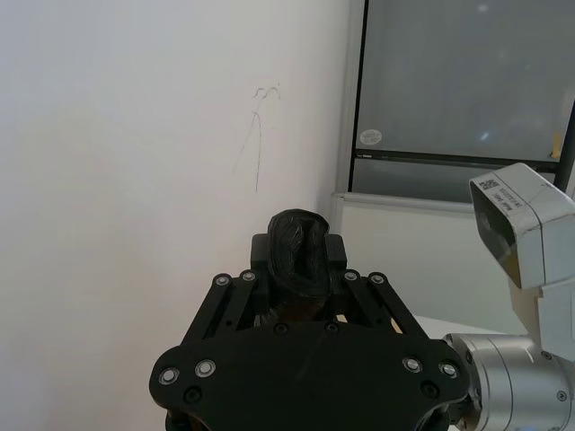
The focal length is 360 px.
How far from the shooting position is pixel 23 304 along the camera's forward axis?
20.7 centimetres

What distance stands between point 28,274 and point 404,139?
1.433m

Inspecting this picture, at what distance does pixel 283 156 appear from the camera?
2.337 feet

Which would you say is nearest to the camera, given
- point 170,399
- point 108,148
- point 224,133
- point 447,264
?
point 170,399

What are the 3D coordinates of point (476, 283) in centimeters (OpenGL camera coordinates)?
(57.8, -20.3, -107.0)

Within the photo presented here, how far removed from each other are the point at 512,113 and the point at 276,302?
1.505 m

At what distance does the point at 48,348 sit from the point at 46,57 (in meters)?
0.181

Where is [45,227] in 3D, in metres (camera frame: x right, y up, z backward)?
(-0.147, -0.007, -0.214)

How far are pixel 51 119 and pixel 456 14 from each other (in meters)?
1.499

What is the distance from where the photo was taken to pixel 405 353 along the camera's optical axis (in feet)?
0.349

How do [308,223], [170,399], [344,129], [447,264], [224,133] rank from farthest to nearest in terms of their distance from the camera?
[344,129], [447,264], [224,133], [308,223], [170,399]

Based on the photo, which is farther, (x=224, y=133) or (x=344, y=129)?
(x=344, y=129)

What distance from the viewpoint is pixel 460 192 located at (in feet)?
4.687

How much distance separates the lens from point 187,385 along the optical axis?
9.7 cm

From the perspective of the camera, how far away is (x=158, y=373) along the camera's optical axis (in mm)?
101

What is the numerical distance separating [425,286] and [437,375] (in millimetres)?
1105

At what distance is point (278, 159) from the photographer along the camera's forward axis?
69.0cm

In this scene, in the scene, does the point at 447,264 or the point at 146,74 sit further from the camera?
the point at 447,264

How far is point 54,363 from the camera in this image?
0.231 metres

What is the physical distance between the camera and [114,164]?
0.868 feet

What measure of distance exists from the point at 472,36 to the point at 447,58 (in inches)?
4.20

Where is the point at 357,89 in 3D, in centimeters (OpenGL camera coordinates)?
(28.6, 51.7, -143.3)

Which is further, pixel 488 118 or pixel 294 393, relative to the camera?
pixel 488 118
